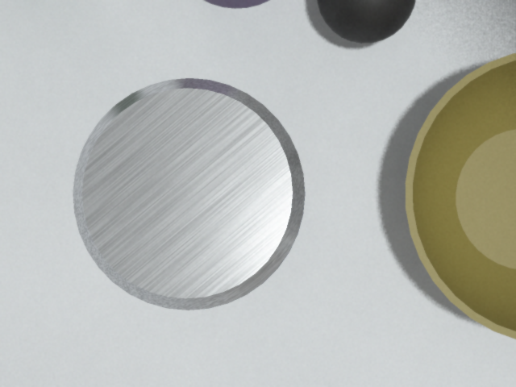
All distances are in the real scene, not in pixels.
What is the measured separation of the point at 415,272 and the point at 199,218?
0.14 m

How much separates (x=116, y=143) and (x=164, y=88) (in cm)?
2.3

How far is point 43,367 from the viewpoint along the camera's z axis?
34.7 centimetres

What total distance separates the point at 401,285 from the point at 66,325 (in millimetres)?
153

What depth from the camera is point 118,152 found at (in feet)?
0.79

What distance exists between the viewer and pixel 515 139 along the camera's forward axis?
344 mm

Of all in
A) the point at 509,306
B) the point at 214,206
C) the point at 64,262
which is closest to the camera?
the point at 214,206

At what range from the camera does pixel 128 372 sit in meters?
0.35

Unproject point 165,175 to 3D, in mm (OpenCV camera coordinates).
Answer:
(-29, -6, 240)

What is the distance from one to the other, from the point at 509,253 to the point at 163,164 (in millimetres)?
178

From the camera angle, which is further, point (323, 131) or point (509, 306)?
point (323, 131)

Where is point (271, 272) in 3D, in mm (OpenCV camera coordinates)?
(4, 25, 241)

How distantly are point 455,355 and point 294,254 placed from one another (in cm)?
8.5

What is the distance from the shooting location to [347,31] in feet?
1.06

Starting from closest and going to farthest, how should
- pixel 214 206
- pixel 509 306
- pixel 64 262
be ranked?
pixel 214 206 → pixel 509 306 → pixel 64 262

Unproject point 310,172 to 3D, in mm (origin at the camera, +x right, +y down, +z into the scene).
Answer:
(24, -10, 349)

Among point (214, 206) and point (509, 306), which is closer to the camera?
point (214, 206)

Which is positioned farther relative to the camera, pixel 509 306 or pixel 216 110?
pixel 509 306

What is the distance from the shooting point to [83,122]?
352 millimetres

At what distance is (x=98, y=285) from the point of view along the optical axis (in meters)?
0.35

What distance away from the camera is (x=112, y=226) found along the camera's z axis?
23.9cm

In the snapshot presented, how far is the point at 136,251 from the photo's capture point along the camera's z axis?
0.24 m

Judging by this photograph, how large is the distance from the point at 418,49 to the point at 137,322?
0.587 feet
